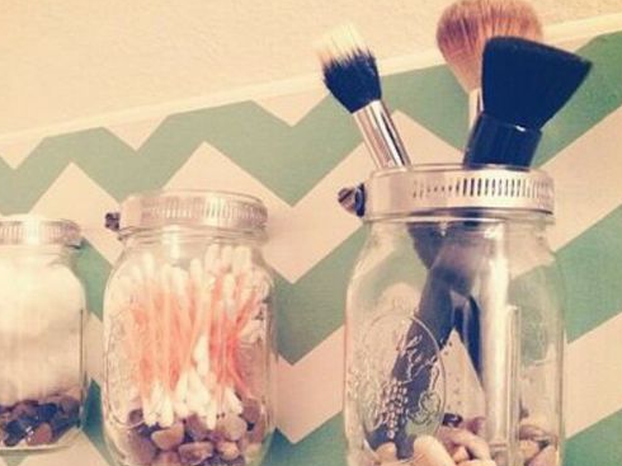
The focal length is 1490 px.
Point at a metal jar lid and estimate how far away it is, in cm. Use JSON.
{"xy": [457, 191], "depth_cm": 52.4}
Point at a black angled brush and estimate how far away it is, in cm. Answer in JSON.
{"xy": [466, 243], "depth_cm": 53.4}
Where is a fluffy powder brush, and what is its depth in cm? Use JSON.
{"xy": [477, 33], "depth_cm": 54.6}
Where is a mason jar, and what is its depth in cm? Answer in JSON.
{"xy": [456, 348], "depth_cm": 52.4}
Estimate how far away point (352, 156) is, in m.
0.625
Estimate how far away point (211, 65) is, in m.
0.703
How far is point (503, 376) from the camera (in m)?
0.525
